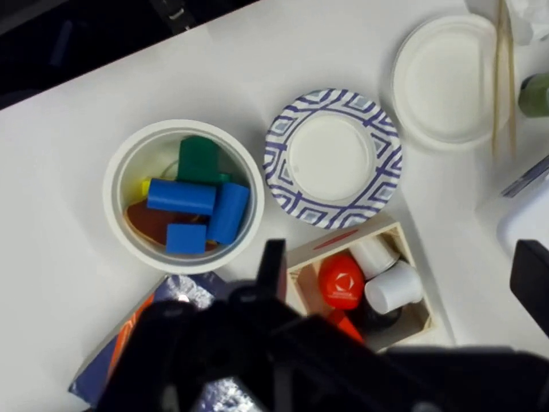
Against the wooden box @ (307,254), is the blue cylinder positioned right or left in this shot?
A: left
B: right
A: left
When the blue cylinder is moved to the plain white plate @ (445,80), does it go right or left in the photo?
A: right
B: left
A: right
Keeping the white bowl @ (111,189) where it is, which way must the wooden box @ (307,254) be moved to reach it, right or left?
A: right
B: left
B: left
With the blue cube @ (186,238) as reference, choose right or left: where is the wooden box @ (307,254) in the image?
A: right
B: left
A: right
